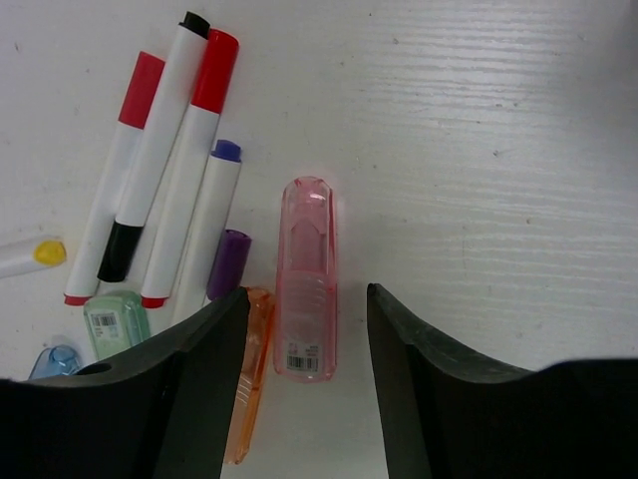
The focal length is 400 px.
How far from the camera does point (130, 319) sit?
0.589ft

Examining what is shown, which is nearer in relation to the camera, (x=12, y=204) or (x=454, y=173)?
(x=454, y=173)

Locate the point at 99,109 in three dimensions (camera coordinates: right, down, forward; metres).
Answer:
(-0.100, -0.060, 0.176)

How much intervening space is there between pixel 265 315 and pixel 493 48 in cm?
13.6

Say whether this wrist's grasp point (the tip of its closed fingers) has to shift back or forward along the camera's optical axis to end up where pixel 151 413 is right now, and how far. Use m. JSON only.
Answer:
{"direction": "back", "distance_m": 0.099}

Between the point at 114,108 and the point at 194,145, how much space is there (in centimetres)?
4.7

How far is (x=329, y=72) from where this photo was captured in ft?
0.504

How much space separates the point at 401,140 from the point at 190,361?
0.113 metres

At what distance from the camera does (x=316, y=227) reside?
6.16 inches

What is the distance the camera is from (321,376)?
0.538ft

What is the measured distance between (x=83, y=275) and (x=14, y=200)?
0.057m

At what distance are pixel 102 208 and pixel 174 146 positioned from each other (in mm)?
43

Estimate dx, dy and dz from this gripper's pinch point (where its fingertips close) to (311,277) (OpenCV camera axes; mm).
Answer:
(1, -5, 9)

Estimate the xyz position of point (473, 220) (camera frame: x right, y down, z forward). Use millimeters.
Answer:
(59, -9, 152)

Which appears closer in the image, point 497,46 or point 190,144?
point 497,46

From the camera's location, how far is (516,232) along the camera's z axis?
15.0 cm

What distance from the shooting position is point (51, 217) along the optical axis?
0.191 meters

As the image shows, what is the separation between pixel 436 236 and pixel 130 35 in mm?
154

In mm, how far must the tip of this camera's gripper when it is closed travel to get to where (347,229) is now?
32

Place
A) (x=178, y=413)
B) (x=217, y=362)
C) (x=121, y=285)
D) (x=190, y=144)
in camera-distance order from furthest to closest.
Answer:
(x=121, y=285)
(x=190, y=144)
(x=217, y=362)
(x=178, y=413)

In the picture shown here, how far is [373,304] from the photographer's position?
0.417 ft

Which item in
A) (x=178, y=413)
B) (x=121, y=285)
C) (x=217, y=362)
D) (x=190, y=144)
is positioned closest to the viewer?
(x=178, y=413)

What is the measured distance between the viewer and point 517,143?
14.4cm

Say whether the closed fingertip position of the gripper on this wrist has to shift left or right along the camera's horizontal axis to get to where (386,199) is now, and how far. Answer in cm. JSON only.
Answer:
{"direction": "right", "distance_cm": 3.1}

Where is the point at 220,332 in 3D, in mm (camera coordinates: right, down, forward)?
(-25, 22, 97)

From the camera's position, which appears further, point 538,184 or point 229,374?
point 538,184

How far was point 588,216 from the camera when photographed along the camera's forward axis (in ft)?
0.472
